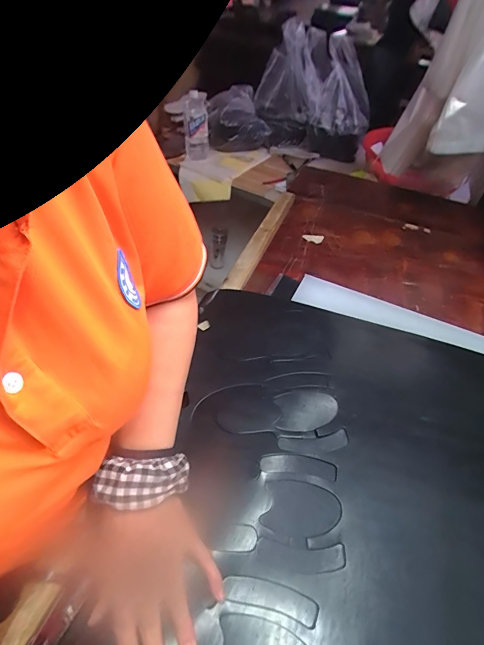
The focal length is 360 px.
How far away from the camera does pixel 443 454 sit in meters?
0.441

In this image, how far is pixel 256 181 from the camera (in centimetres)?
138.9

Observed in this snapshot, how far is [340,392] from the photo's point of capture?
0.492 m

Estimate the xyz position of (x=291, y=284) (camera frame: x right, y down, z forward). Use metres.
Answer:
(0.091, -0.069, 0.671)

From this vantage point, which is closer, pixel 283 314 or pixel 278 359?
pixel 278 359

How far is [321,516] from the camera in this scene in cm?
38.2

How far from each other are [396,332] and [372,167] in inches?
35.20

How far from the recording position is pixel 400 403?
48.9cm

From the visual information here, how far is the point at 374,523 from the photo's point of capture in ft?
1.256

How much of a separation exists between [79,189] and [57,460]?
170 millimetres

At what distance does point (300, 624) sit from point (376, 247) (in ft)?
2.230

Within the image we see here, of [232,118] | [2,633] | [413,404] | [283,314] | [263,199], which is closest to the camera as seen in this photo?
[2,633]

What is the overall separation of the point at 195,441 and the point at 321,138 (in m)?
1.364

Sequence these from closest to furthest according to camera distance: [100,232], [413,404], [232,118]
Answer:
[100,232] < [413,404] < [232,118]

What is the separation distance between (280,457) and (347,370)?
173mm

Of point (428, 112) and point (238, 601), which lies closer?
point (238, 601)

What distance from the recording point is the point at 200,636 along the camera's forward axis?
1.032 feet

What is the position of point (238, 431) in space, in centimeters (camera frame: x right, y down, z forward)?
(-0.5, 13.1, 43.9)

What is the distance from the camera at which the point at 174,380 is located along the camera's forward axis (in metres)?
0.386

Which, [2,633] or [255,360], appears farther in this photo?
[255,360]

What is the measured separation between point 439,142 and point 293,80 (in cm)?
86.1

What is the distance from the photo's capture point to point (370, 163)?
1269 millimetres

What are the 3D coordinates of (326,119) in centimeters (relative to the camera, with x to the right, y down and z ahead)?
(31.9, -76.6, 137.8)
